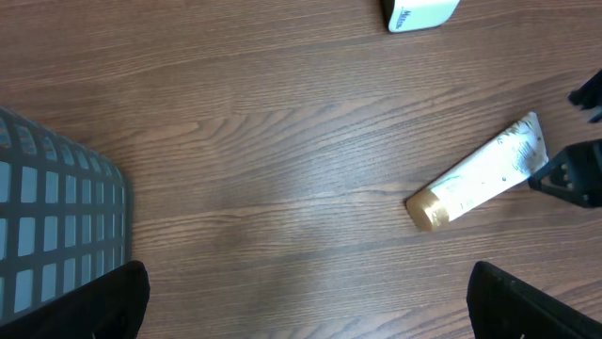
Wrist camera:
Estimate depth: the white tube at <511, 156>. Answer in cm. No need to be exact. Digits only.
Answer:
39
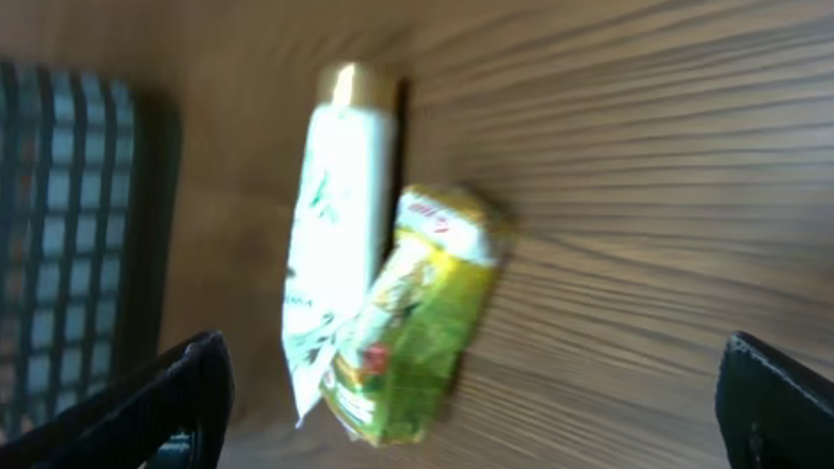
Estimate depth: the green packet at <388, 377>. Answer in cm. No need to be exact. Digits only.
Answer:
28
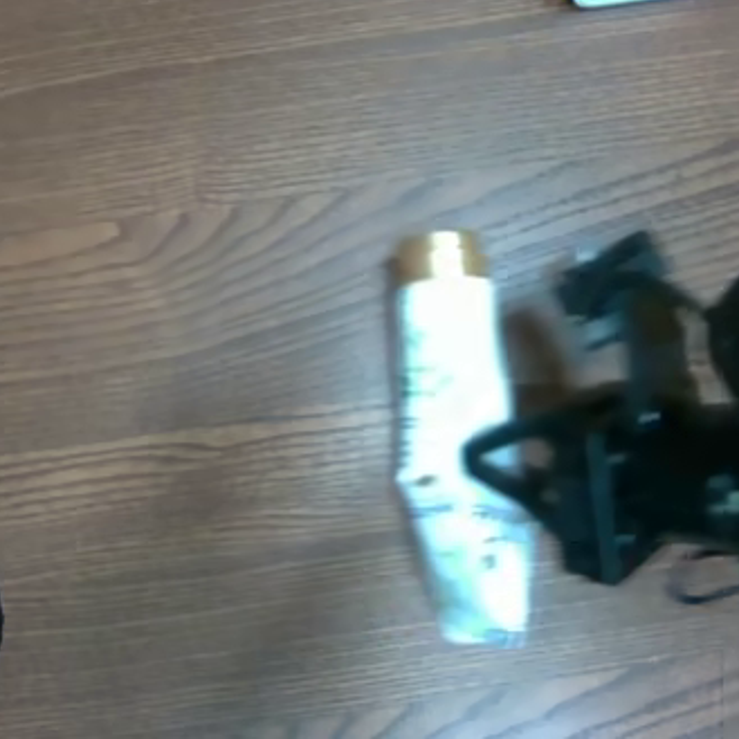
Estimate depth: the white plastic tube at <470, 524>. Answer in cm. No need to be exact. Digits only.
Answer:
35
